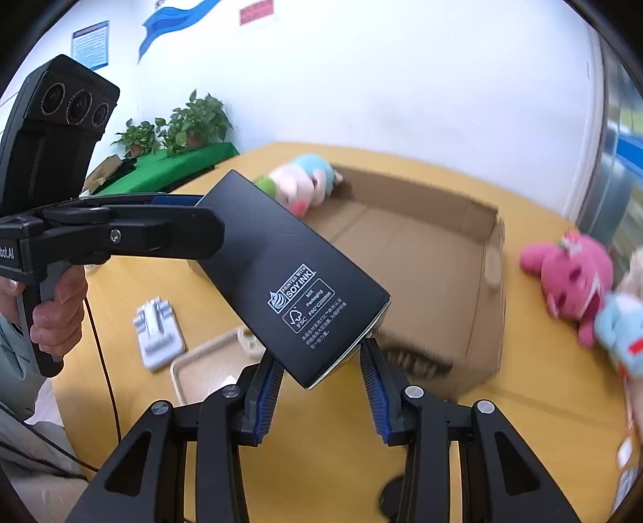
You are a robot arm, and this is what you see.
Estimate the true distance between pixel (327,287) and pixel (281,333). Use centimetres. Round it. They're about 2cm apart.
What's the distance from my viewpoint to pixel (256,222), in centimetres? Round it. Its depth is about 10cm.
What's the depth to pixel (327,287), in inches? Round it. It's roughly 3in from the lens.
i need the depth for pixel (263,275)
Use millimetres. That's 92mm.
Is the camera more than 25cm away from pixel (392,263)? yes
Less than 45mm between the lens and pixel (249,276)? no
